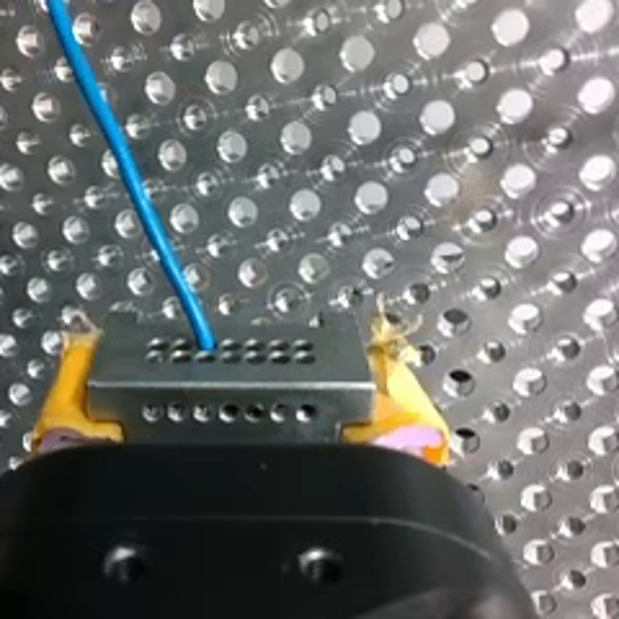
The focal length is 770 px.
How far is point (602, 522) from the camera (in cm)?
24.0
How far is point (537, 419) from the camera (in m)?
0.234
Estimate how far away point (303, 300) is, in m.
0.244
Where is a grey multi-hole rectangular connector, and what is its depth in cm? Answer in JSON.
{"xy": [279, 388], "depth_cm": 11.5}
